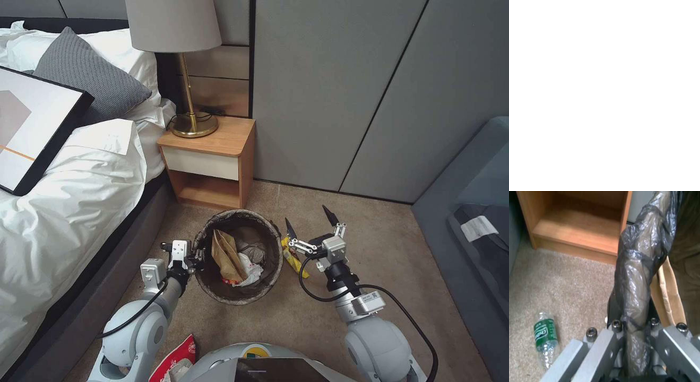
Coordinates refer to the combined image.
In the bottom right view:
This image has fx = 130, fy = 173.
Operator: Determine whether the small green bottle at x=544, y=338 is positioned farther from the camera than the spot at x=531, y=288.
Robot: No
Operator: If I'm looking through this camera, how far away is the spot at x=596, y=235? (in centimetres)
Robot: It's roughly 65.3 cm from the lens.
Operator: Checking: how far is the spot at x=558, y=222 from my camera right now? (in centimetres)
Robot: About 65.6 cm.
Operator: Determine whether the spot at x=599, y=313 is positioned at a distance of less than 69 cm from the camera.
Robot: Yes
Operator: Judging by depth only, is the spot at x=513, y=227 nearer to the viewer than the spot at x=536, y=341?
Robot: No
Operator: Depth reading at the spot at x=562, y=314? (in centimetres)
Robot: I'd estimate 52.1 cm.
